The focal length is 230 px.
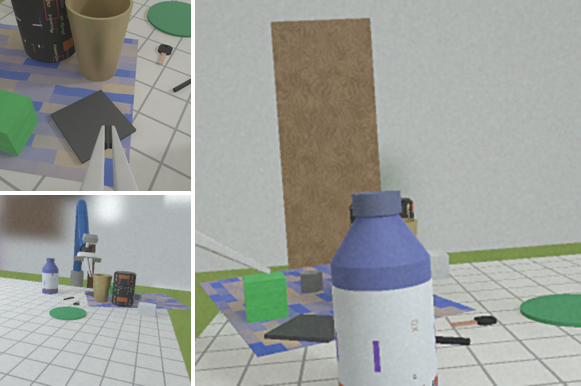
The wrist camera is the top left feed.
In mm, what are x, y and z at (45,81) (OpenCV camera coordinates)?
(-62, -17, 288)

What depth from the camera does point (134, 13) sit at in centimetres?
39.1

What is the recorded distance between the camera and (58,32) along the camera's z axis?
0.274 metres

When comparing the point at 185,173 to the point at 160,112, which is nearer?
the point at 185,173

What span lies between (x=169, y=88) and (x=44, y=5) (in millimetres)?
171

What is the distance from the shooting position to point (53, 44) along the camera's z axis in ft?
0.928

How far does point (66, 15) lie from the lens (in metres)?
0.266

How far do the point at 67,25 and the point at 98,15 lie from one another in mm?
38

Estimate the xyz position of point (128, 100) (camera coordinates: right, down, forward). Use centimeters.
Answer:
(3.8, 0.5, 27.0)

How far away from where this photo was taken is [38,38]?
0.276 metres

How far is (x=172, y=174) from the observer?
0.214 m

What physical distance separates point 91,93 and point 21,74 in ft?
0.303

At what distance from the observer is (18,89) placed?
279 millimetres

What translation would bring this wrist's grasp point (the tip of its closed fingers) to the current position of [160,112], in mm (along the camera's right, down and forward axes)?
(64, -5, 90)

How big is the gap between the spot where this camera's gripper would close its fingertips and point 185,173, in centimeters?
9.9

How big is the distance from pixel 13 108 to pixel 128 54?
0.177 m

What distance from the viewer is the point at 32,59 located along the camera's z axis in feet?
1.027

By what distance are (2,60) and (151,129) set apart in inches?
8.26

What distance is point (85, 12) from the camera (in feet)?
0.879

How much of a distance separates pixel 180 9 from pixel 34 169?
343mm

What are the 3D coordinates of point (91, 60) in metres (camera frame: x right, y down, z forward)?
(-0.005, -0.039, 0.257)
